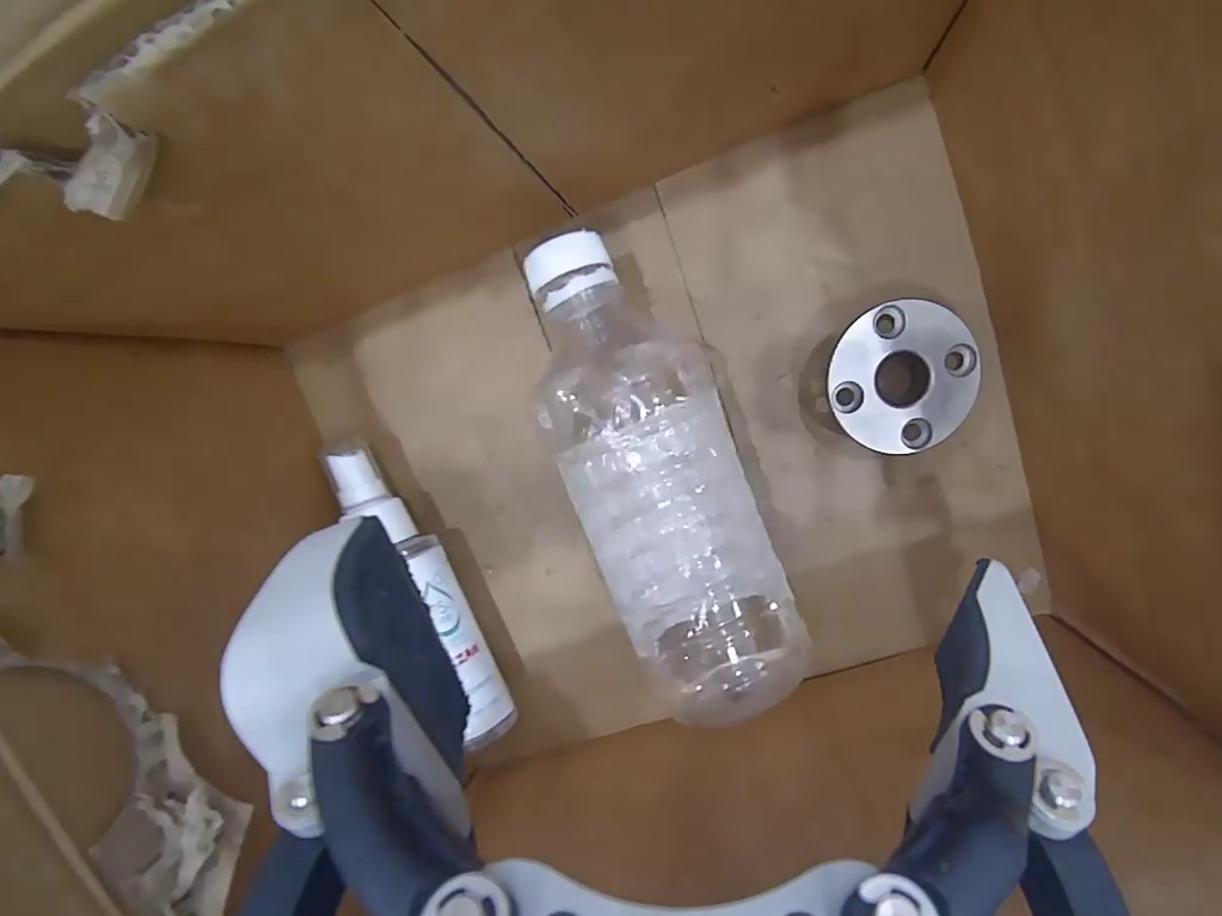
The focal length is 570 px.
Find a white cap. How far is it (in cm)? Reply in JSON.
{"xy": [577, 250], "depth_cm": 20.2}
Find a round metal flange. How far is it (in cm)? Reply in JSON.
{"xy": [906, 373], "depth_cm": 22.7}
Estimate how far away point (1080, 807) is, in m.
0.08
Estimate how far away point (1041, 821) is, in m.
0.08
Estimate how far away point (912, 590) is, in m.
0.26
